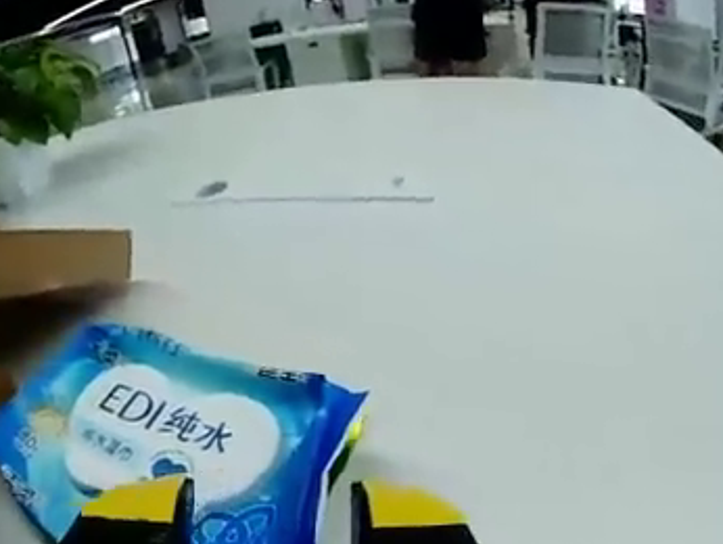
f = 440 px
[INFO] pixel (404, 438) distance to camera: 20.1 cm
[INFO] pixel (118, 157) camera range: 70.5 cm
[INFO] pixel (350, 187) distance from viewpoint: 44.6 cm
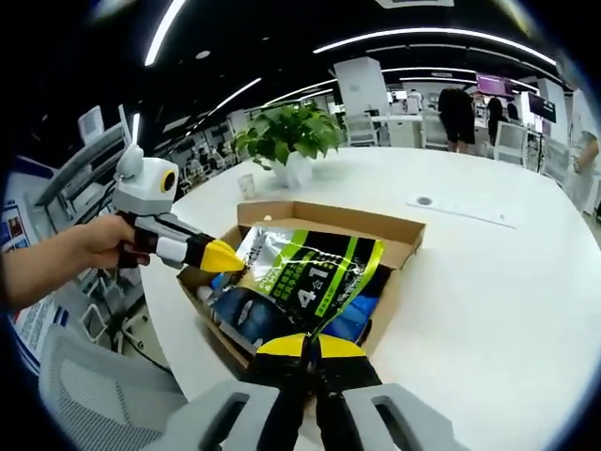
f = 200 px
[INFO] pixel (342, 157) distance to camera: 90.6 cm
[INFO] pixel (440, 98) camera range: 158.3 cm
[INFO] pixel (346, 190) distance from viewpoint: 57.4 cm
